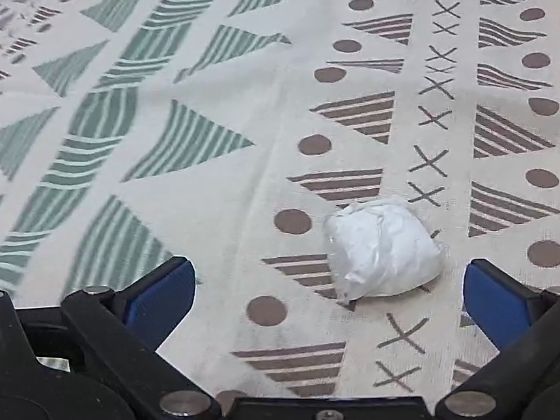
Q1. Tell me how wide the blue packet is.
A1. not found

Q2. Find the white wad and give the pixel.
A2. (381, 248)

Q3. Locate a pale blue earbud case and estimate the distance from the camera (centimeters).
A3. not in frame

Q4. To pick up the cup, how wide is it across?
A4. no cup visible

